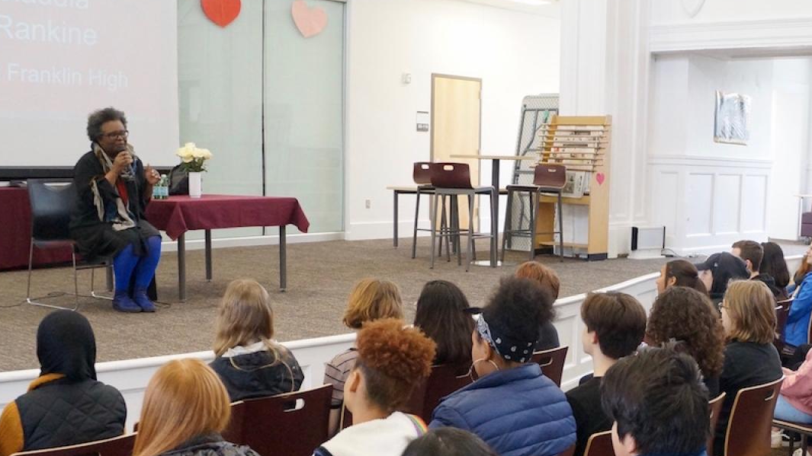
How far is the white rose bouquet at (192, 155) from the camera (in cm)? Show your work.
Edge pixels: (175, 154), (212, 154)
True size ~ 27.4 cm
Size in pixels = 212 - 175 = 37 px
Focal length ~ 1010 px
Depth = focal length * true size / size in pixels = 1010 * 27.4 / 37 = 747.9 cm
